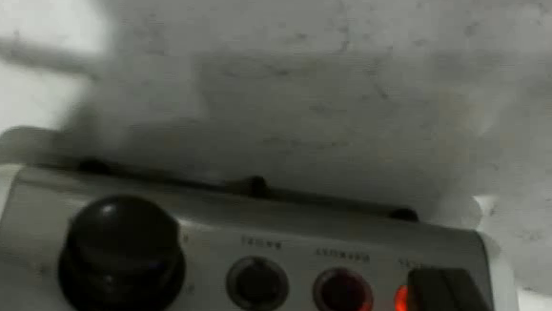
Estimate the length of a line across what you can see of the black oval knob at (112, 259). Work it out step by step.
Actual size ≈ 2.8 cm
Edges: (60, 259), (183, 259)
Apparent size = 183 − 60 = 123 px
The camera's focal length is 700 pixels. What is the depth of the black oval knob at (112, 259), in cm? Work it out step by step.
Distance from the camera = focal length × actual size / apparent size = 700 × 2.8 / 123 = 15.9 cm
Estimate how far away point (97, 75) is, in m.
0.190
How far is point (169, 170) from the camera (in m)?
0.225
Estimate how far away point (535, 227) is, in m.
0.245
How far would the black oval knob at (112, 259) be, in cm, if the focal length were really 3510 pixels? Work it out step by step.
Distance from the camera = focal length × actual size / apparent size = 3510 × 2.8 / 123 = 79.9 cm
